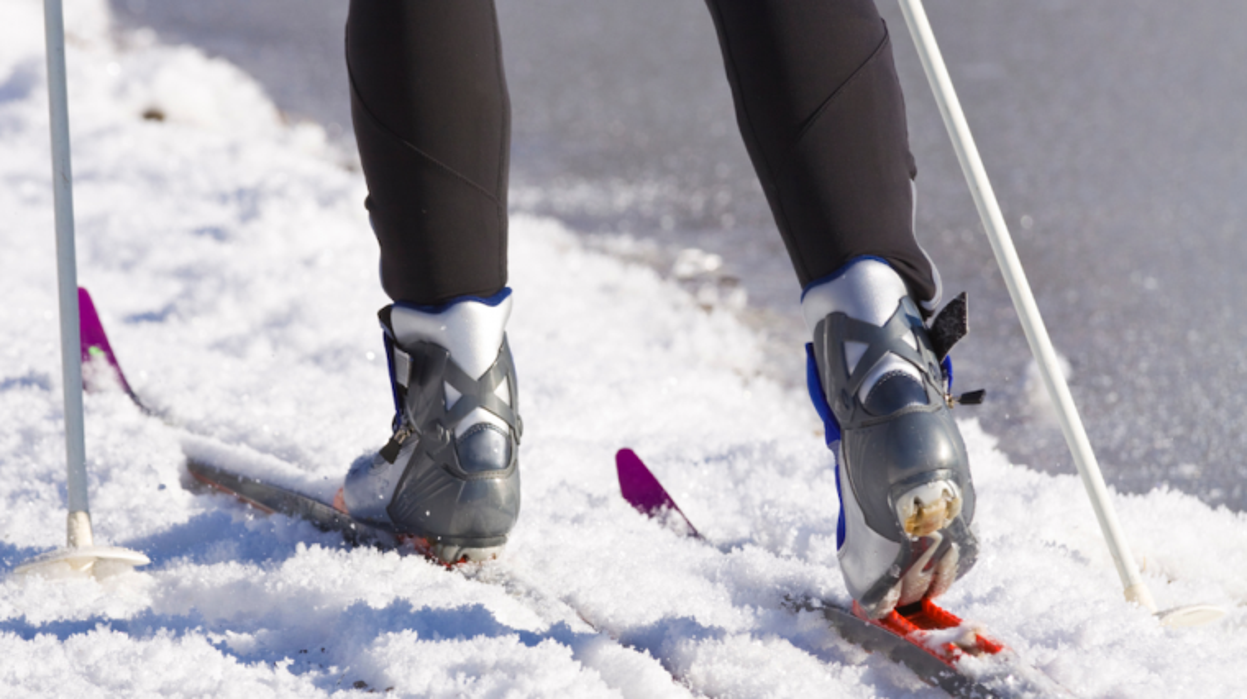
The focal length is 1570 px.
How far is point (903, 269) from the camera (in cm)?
123.0
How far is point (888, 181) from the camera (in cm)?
122.0
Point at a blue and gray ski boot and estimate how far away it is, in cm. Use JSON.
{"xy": [893, 435], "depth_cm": 120.1}
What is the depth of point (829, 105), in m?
1.203
